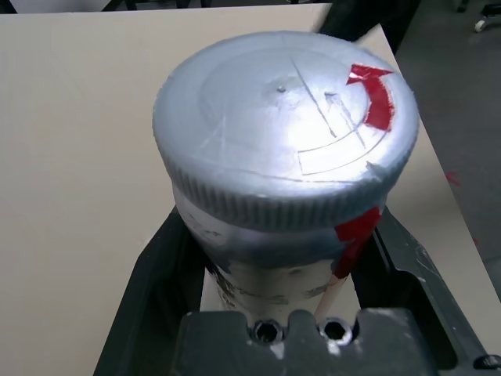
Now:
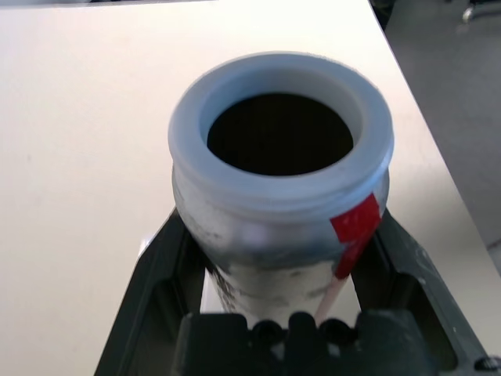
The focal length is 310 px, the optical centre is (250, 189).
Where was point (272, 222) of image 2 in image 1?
moved
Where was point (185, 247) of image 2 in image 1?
on the gripper
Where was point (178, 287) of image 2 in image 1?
on the gripper
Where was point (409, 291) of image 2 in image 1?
on the gripper
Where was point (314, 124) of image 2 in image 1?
moved
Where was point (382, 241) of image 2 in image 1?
on the gripper
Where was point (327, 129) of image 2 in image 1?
moved
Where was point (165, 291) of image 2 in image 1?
on the gripper
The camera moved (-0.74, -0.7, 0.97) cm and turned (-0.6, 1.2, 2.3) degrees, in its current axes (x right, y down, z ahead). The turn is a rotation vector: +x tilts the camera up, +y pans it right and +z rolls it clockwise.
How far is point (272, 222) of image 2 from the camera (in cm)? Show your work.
Same point in image 1: it moved, so can't triangulate
Depth by eye ≈ 6.4 cm
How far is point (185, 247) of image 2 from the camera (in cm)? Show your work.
Same point in image 1: it moves with the camera, so can't triangulate
Depth by eye ≈ 8.8 cm
